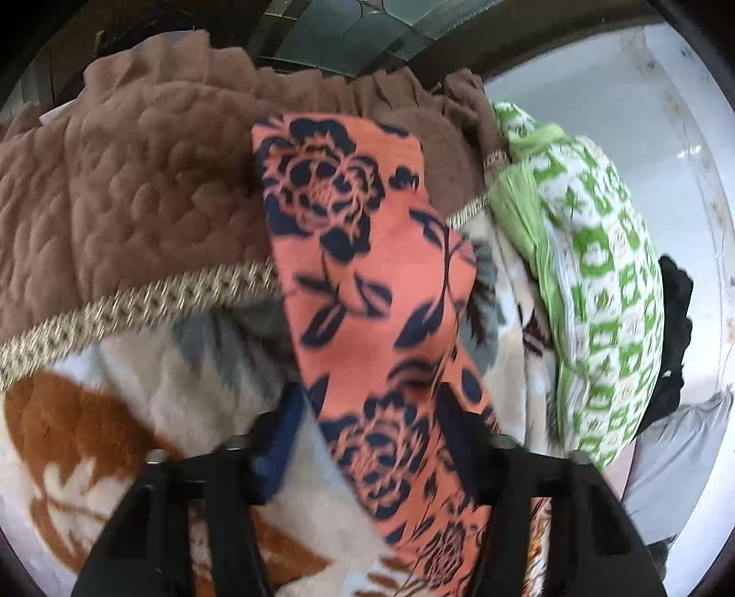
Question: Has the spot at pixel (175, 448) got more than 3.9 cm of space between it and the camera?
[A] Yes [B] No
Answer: A

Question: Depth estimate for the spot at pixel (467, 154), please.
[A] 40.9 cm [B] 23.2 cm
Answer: B

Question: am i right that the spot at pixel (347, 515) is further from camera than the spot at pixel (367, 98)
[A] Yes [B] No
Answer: B

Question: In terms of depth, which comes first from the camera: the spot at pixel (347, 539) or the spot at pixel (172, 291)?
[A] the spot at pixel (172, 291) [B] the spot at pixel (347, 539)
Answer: A

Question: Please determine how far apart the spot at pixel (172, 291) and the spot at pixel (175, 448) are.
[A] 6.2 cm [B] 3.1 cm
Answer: A

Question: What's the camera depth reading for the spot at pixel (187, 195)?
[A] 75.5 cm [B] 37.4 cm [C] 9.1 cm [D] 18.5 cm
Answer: C

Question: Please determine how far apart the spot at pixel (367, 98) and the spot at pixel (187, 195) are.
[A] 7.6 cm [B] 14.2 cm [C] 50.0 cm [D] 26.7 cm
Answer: B

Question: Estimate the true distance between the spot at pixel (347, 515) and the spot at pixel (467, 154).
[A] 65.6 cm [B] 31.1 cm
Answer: B

